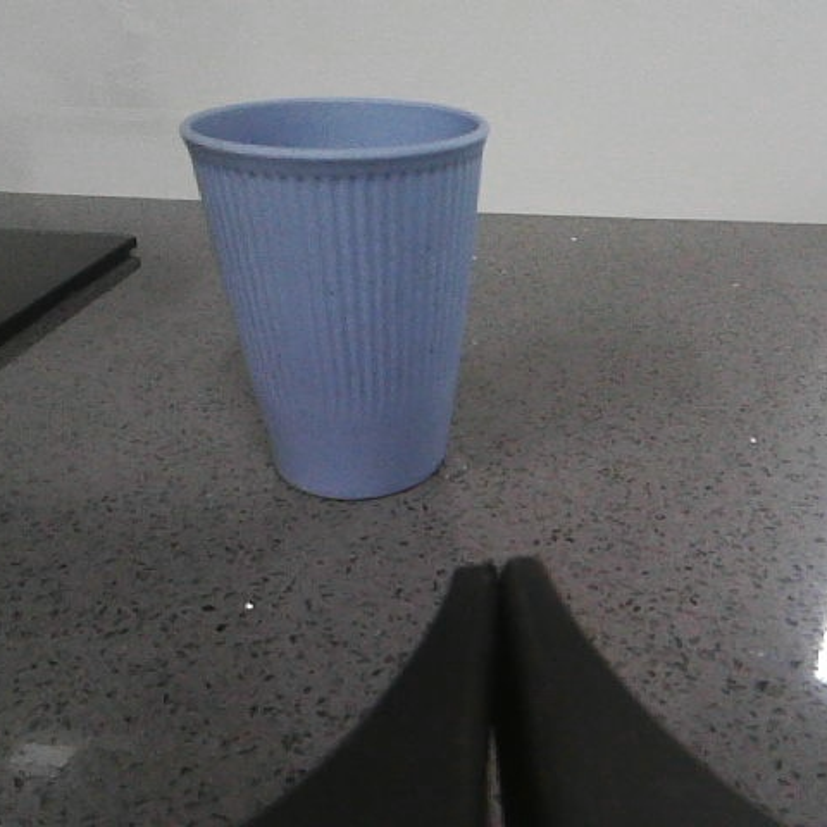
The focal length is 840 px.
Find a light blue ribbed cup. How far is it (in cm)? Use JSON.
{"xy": [347, 295], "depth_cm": 22.1}
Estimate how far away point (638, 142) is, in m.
0.53
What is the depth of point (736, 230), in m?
0.52
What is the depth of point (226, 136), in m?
0.25
